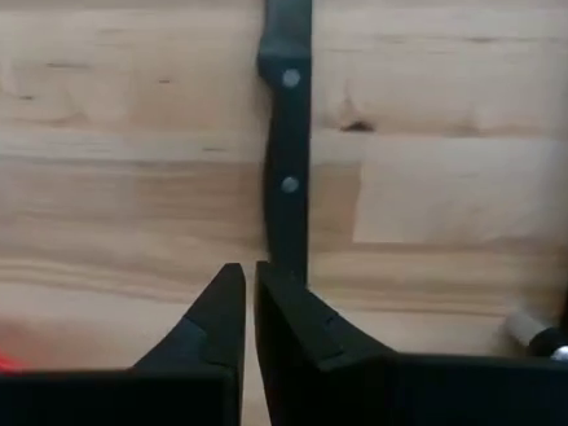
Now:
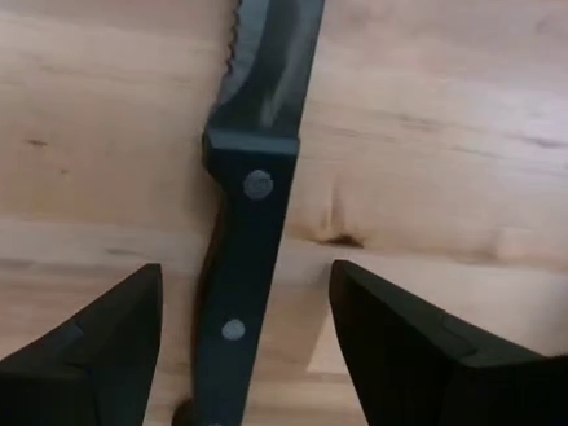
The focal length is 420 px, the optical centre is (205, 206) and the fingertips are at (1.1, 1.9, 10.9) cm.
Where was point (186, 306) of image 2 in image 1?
[257, 187]
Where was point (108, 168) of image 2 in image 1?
[204, 93]
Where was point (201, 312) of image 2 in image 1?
[267, 183]
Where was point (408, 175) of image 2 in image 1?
[393, 74]
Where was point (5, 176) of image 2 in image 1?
[147, 105]
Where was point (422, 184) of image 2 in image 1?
[405, 79]
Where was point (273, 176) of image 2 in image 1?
[299, 71]
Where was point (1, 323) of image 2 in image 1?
[143, 209]
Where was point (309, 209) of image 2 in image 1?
[331, 107]
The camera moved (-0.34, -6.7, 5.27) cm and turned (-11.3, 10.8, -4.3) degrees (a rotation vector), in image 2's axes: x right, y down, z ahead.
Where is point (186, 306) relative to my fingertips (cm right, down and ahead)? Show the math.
In image 1: (257, 187)
Lens distortion: small
With the camera's turn undone = (257, 187) rotated by (11.3, -10.8, 4.3) degrees = (182, 103)
Parallax in y = 103 − 306 = -203 px
Pixels from centre = 103 − 206 = -103 px
Depth = (focal length × move down − pixels from centre × move ahead) ÷ parallax = (420 × (-6.7) − (-103) × 5.27) ÷ (-203) = (-2814 − (-542.81)) ÷ (-203) = -2271.19 ÷ (-203) = 11.2 cm
Right of the camera = (x − centre x) × depth ÷ focal length = (186 − 205) × 11.2 ÷ 420 = -0.5 cm
Down from the camera = (y − centre y) × depth ÷ focal length = (306 − 206) × 11.2 ÷ 420 = 2.7 cm
From the fingertips = (right, down, depth) − fingertips = (-0.5, 2.7, 11.2) − (1.1, 1.9, 10.9) = (-1.6, 0.8, 0.3) cm
Is that point where the fingertips would close? yes
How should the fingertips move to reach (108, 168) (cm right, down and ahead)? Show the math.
In image 1: (204, 93)
Lens distortion: small
With the camera's turn undone = (204, 93) rotated by (11.3, -10.8, 4.3) degrees = (133, -8)
Parallax in y = -8 − 168 = -176 px
Pixels from centre = -8 − 206 = -214 px
Depth = (focal length × move down − pixels from centre × move ahead) ÷ parallax = (420 × (-6.7) − (-214) × 5.27) ÷ (-176) = (-2814 − (-1127.78)) ÷ (-176) = -1686.22 ÷ (-176) = 9.6 cm
Right of the camera = (x − centre x) × depth ÷ focal length = (108 − 205) × 9.6 ÷ 420 = -2.2 cm
Down from the camera = (y − centre y) × depth ÷ focal length = (168 − 206) × 9.6 ÷ 420 = -0.9 cm
From the fingertips = (right, down, depth) − fingertips = (-2.2, -0.9, 9.6) − (1.1, 1.9, 10.9) = (-3.3, -2.8, -1.3) cm
Is that point where the fingertips would close? no
